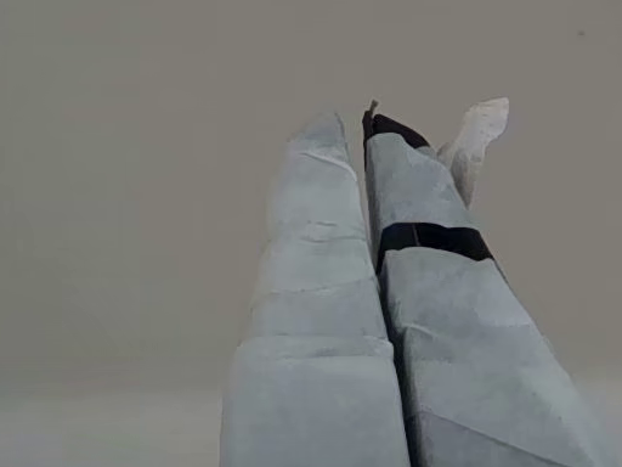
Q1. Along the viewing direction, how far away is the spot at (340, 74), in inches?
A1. About 10.5 in.

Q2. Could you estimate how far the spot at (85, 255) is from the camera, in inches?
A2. About 10.1 in.

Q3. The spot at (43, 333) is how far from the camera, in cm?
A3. About 25.1 cm.

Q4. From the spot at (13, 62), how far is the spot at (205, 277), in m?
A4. About 0.102 m.

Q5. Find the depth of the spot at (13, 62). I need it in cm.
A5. About 26.8 cm.

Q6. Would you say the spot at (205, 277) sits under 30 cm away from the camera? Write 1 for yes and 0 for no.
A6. 1

